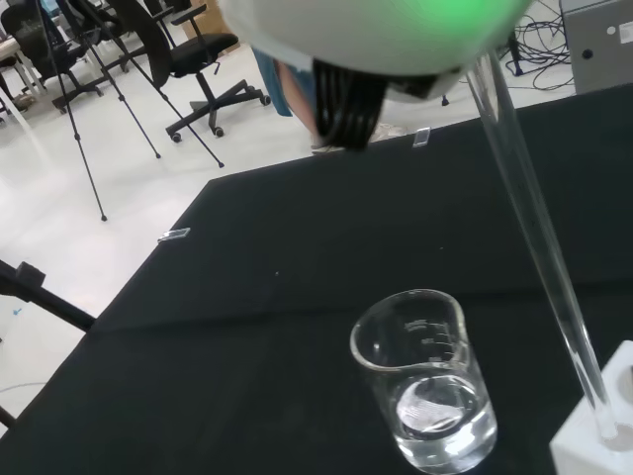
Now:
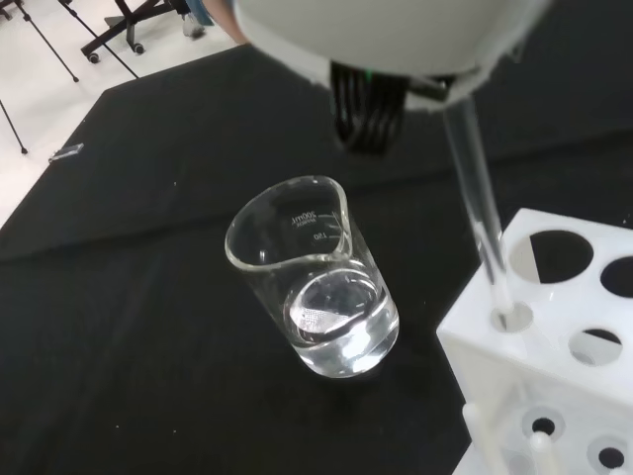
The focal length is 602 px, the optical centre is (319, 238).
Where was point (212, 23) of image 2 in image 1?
[290, 114]
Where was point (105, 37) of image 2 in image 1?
[189, 119]
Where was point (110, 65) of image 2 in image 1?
[191, 145]
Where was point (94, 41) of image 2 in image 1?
[179, 122]
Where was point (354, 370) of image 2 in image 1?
[453, 469]
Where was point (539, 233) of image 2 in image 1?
out of view
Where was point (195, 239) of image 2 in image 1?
[296, 328]
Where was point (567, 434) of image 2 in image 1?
out of view
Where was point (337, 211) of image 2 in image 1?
[451, 322]
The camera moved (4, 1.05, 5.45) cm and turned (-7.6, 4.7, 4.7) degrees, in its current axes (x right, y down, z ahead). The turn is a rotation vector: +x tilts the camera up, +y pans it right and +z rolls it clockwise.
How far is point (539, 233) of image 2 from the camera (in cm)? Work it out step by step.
In image 1: out of view, so can't triangulate
Depth by eye: about 25.4 cm
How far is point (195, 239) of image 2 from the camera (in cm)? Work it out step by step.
In image 1: (296, 328)
Lens distortion: small
Corrected for the turn = (296, 328) rotated by (7.6, -4.7, -4.7) degrees = (251, 251)
Disparity in x = 251 - 195 = 56 px
Pixels from centre = 251 - 319 = -68 px
Depth = (focal length * move right - pixels from centre * move ahead) / disparity = (602 * 4 - (-68) * 5.45) / 56 = (2408 - (-370.6)) / 56 = 2778.6 / 56 = 49.6 cm
